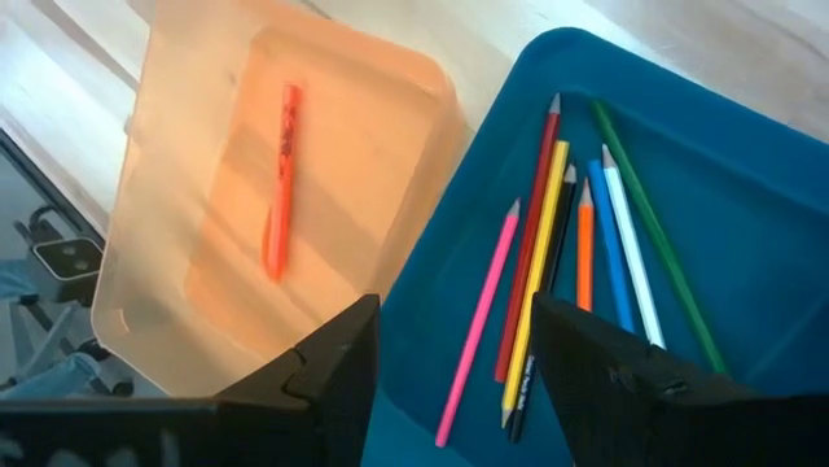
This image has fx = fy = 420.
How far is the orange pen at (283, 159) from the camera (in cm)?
30.2
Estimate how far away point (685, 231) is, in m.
0.22
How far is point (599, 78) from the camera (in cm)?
19.7
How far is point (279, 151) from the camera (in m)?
0.30
